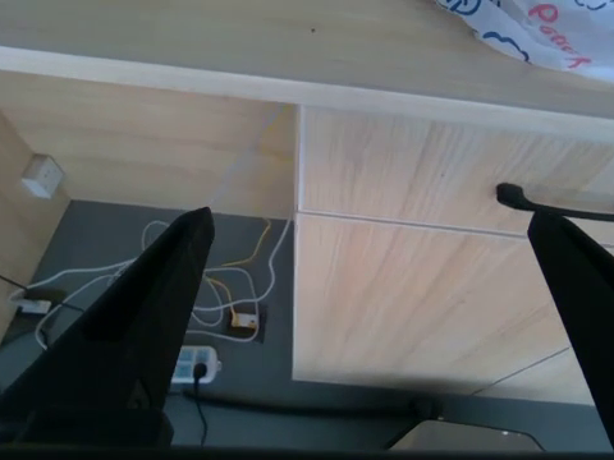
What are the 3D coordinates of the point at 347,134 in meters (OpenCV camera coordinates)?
(0.029, -0.067, 0.304)

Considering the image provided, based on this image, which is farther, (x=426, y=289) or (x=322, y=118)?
(x=426, y=289)

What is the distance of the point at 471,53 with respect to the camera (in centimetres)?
29.0

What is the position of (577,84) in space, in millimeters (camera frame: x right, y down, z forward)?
(184, -99, 279)

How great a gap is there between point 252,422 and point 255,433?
0.082ft

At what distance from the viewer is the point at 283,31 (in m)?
0.293

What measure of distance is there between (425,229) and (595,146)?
0.507 feet

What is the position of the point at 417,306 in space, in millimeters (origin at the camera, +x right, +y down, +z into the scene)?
(146, 100, 555)

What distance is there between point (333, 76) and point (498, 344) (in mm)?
567

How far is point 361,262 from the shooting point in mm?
466

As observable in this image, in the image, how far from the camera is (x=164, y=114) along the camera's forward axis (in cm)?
93.0

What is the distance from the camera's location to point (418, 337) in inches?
26.15

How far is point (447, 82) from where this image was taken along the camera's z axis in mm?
275

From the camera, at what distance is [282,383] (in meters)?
1.017

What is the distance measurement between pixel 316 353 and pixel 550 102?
2.013 ft

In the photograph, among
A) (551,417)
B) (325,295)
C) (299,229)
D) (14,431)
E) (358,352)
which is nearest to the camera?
(14,431)

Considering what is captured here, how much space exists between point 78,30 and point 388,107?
19.9 centimetres

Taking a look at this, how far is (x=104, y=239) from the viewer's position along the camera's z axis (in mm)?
1164

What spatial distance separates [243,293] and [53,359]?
1.041m

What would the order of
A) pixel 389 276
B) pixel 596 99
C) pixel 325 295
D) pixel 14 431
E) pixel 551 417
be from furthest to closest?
pixel 551 417
pixel 325 295
pixel 389 276
pixel 596 99
pixel 14 431

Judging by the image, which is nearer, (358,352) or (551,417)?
(358,352)

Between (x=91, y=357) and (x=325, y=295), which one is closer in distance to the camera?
(x=91, y=357)

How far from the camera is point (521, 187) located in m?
0.331
